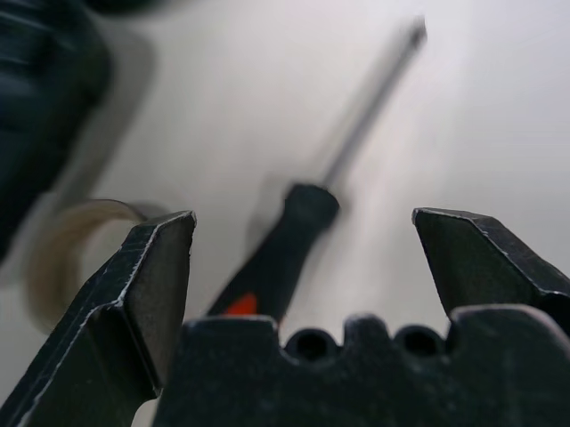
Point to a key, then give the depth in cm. Not in view
Find a loose screwdriver. Give the pixel, then the depth in cm. <289, 248>, 11.8 cm
